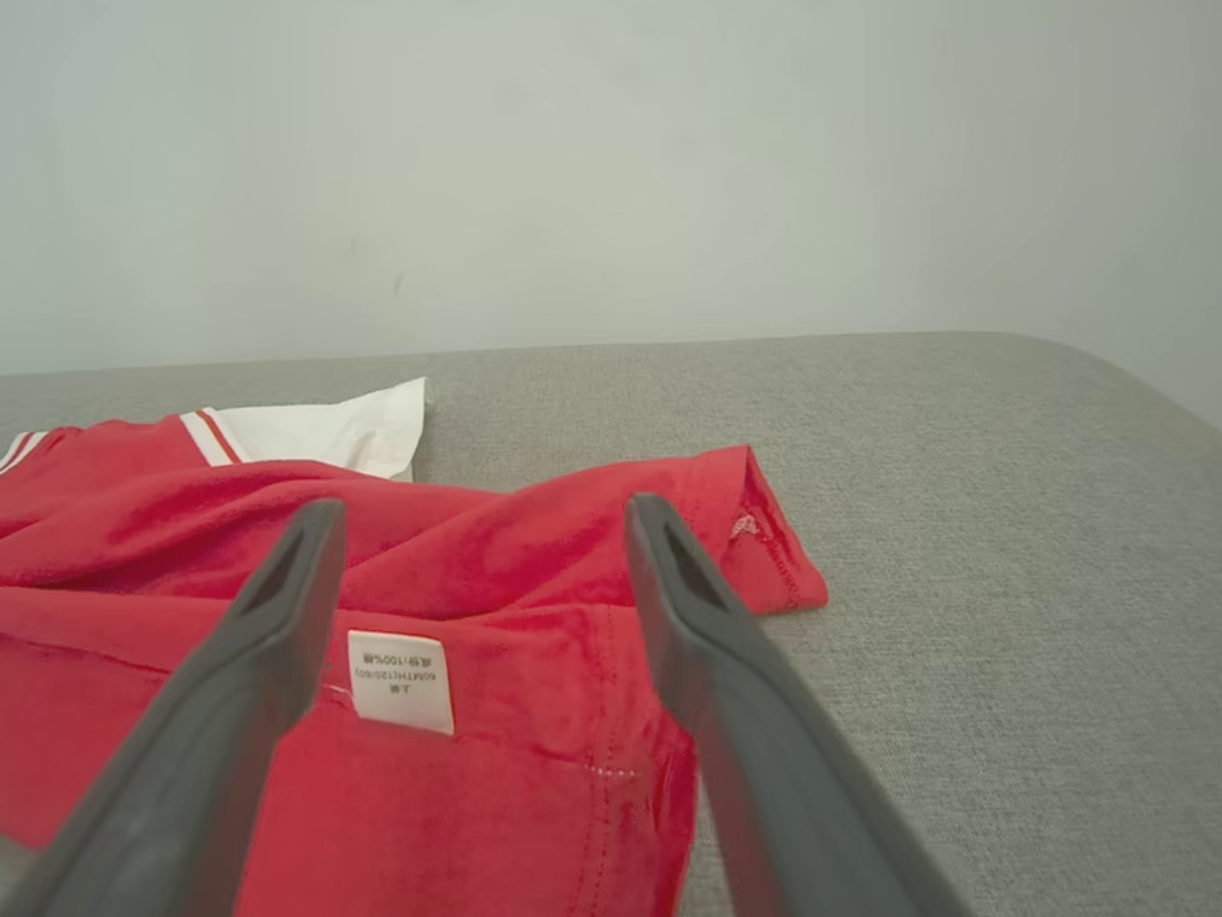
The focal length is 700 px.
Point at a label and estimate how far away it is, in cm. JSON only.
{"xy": [404, 680], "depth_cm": 18.3}
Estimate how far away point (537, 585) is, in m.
0.231
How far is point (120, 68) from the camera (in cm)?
53.4
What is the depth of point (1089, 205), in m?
0.549
